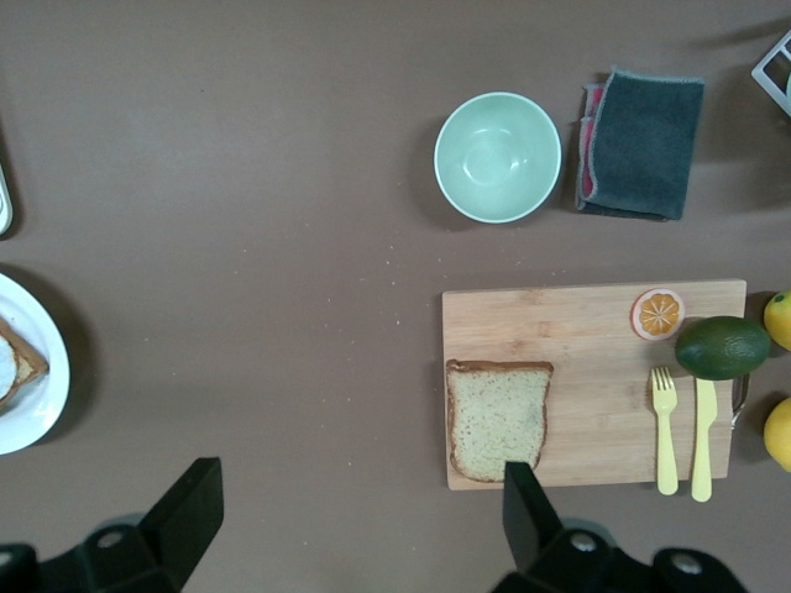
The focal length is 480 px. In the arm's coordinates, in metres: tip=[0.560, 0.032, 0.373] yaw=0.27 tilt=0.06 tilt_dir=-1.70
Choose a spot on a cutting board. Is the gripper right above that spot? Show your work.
Cutting board: pixel (575, 328)
Going straight down, the gripper lands at: (392, 295)
Error right in the image ≈ 0.199 m
Error up in the image ≈ -0.036 m
Image right, in the arm's axes = (cos(yaw), sin(yaw)) = (cos(0.27), sin(0.27)) = (0.964, 0.267)
Image up, in the arm's axes = (-sin(yaw), cos(yaw)) = (-0.267, 0.964)
Move = error right × image right + error up × image up = 0.199 × (0.964, 0.267) + (-0.036) × (-0.267, 0.964) = (0.201, 0.018) m
Goal = tip + move = (0.560, 0.032) + (0.201, 0.018) = (0.761, 0.050) m
Distance to move = √(0.201² + 0.018²) = 0.202 m
Lined up (within 0.02 m)? 0.202 ≥ 0.02, so no
